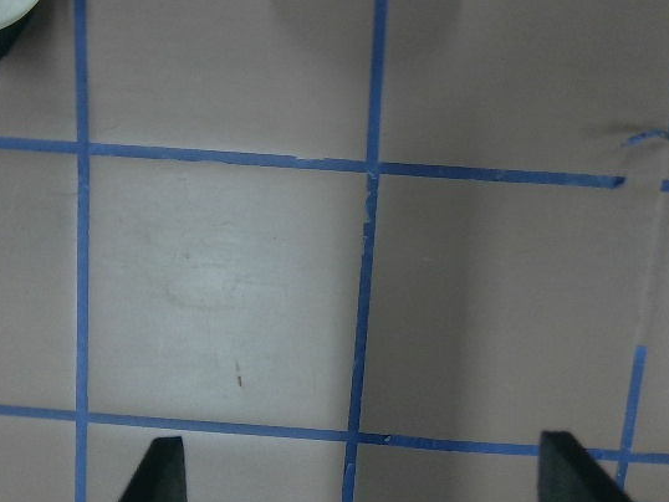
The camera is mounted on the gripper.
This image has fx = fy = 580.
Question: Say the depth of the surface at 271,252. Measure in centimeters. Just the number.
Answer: 48.3

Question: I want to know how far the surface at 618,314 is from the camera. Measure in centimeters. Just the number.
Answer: 49.7

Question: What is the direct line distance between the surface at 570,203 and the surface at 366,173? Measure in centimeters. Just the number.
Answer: 16.8

